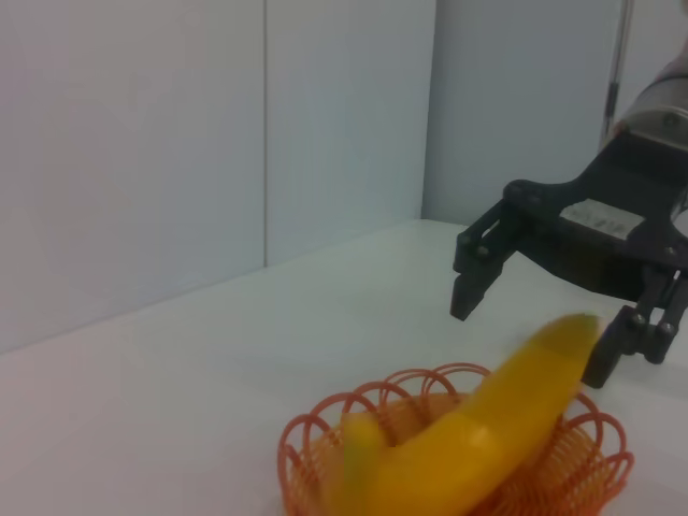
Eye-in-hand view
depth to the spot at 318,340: 0.531 m
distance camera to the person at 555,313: not in view
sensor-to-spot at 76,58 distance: 0.474 m
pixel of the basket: 313,453
